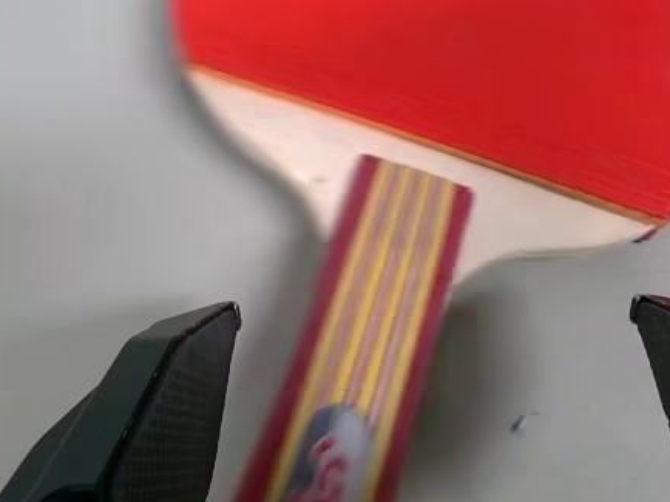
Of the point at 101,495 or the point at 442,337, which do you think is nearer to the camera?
the point at 101,495

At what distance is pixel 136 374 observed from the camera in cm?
7.3

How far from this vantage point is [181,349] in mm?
79

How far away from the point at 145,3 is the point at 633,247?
0.452 feet

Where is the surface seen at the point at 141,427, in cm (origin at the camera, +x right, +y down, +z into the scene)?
(-2.1, 1.9, 6.6)

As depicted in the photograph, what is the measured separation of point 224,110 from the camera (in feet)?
0.475

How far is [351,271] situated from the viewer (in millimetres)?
123

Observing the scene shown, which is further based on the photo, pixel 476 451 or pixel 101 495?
pixel 476 451

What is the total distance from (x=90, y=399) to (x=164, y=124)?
93mm

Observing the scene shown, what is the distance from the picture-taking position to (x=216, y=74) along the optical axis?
14.7cm

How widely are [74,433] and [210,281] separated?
70 millimetres

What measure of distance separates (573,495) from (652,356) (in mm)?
40

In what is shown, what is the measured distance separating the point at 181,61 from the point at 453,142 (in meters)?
0.071

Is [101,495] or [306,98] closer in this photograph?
[101,495]

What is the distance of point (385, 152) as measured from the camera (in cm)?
14.2

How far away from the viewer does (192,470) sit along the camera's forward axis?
0.266 ft

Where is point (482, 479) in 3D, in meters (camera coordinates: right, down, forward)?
(0.030, 0.047, 0.121)

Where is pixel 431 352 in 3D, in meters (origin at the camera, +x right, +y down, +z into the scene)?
(0.019, 0.020, 0.120)

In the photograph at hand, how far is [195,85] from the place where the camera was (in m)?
0.148

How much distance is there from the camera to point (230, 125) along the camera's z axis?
0.144 m
